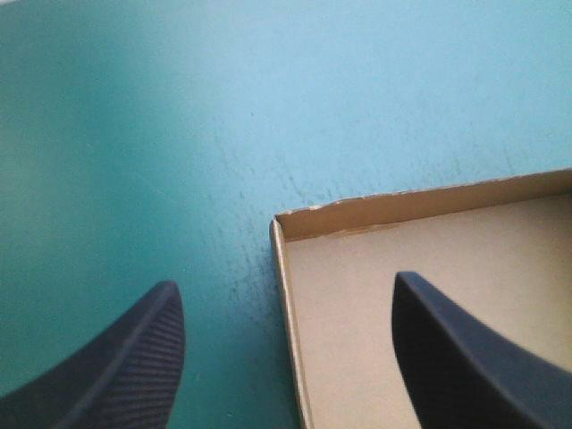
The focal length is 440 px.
Looking at the image, does the box at (x=429, y=267) sit to the right of the end effector? Yes or no? Answer: yes
How far forward along the approach axis does the box at (x=429, y=267) sit relative to the gripper's fingertips? Measure in meters. Answer: 0.228 m
